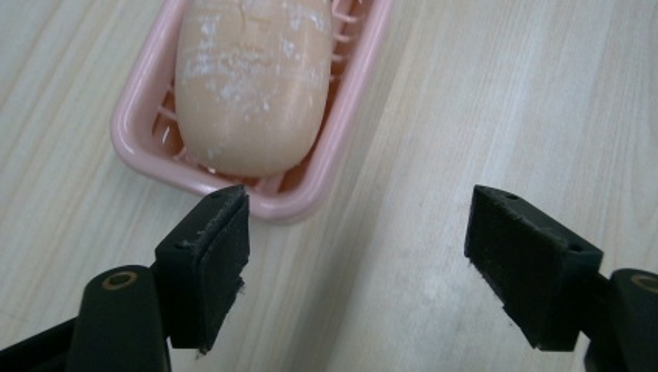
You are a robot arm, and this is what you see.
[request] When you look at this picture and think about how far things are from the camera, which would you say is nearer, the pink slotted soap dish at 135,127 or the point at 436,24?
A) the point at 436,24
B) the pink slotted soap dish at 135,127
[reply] B
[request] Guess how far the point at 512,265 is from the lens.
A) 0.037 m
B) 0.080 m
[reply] B
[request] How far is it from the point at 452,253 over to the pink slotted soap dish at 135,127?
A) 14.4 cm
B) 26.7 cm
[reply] A
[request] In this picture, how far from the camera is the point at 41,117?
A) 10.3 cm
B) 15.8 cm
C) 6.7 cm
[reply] B
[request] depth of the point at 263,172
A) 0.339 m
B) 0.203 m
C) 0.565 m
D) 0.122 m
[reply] D
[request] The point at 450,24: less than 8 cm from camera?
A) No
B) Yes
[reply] A
